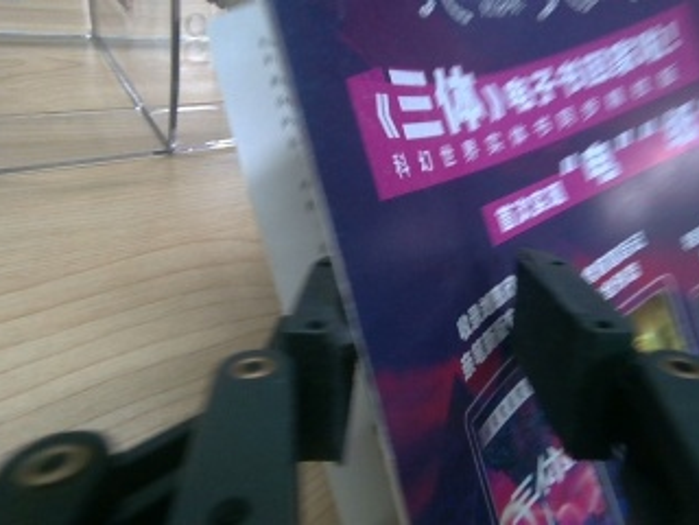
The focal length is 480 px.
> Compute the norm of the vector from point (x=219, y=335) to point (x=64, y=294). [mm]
56 mm.
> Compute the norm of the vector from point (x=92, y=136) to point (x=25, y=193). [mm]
48 mm.
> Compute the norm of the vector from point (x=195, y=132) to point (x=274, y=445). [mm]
236 mm.
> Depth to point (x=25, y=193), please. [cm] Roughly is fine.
20 cm.
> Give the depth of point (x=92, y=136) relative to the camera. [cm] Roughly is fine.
24 cm.
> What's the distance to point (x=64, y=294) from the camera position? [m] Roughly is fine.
0.18 m.
